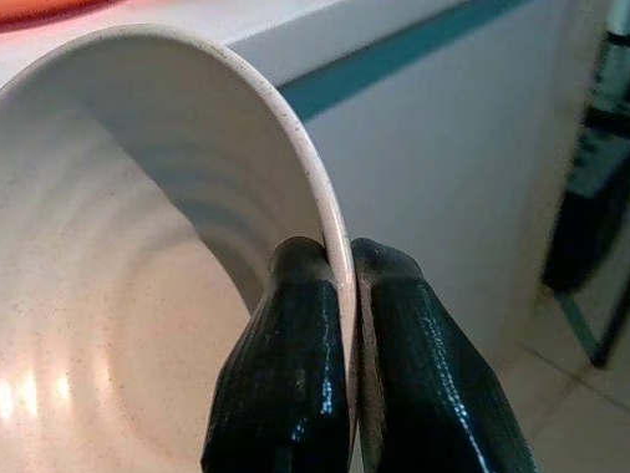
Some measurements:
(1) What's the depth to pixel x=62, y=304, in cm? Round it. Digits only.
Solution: 17
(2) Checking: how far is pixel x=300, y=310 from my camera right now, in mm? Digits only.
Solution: 71
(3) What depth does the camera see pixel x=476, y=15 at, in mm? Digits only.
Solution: 413
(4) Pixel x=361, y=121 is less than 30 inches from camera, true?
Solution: yes
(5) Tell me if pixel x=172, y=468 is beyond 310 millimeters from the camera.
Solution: no
